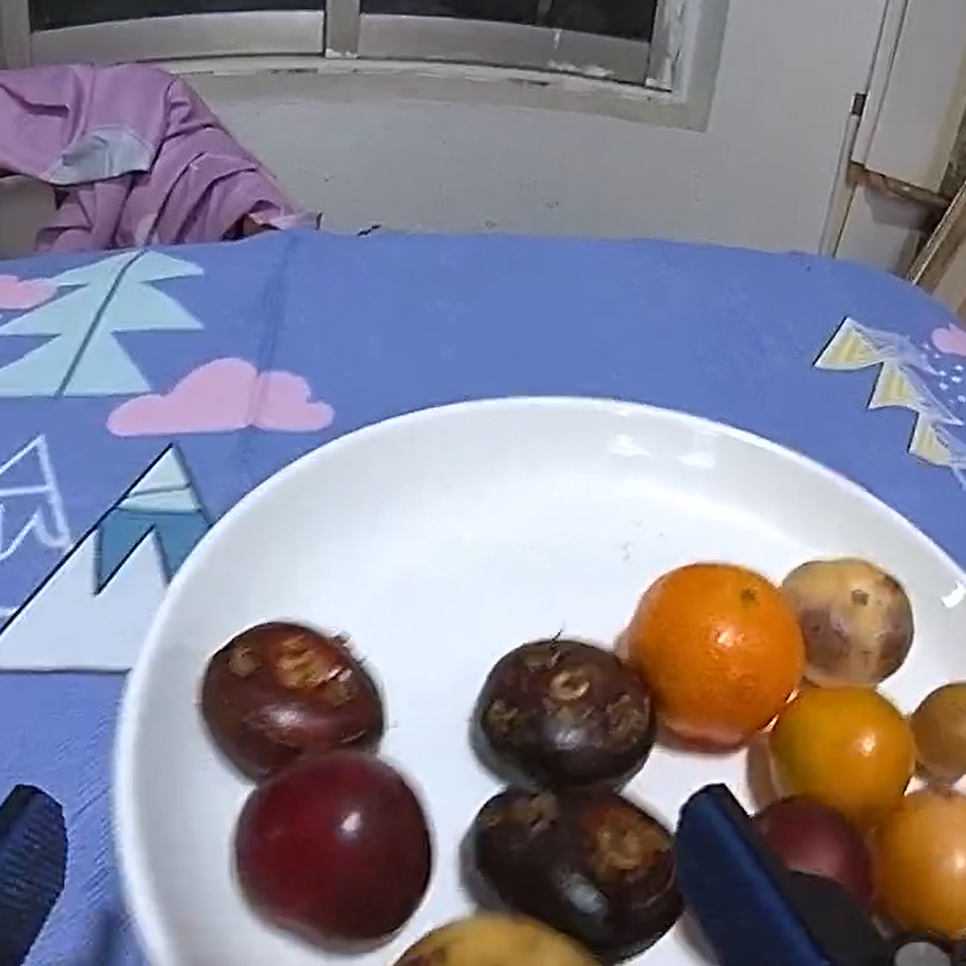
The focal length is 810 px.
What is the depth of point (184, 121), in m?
0.80
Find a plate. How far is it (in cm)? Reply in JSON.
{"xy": [443, 539], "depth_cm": 24.3}
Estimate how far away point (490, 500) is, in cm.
25.1
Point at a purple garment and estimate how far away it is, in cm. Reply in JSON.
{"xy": [143, 166], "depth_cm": 79.2}
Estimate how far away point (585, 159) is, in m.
1.12
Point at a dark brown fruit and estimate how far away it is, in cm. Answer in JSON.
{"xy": [283, 694], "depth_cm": 17.3}
